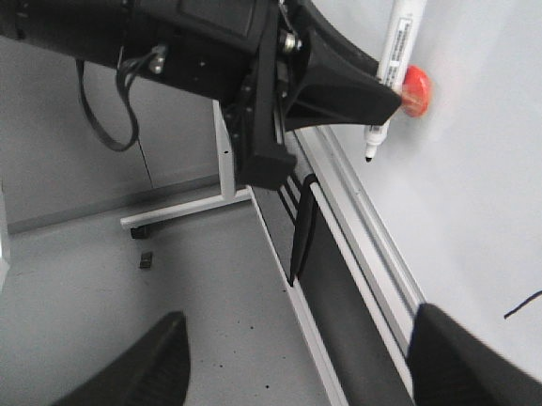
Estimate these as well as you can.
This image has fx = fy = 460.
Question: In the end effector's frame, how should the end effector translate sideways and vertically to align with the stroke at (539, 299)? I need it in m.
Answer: 0.127 meters right, then 0.059 meters down

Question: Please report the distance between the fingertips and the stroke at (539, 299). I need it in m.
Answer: 0.183 meters

